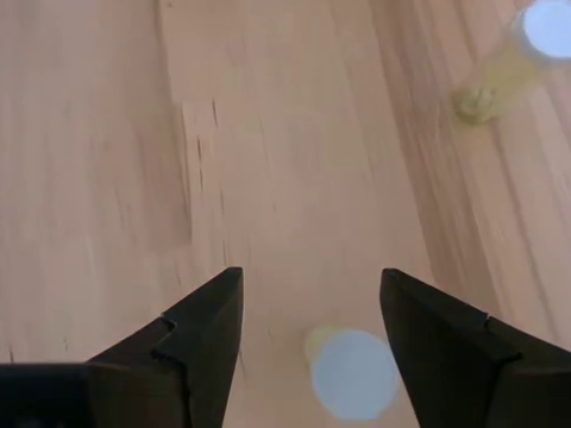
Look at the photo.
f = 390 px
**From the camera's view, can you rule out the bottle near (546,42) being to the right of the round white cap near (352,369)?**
no

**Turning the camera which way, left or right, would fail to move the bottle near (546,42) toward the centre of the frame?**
left

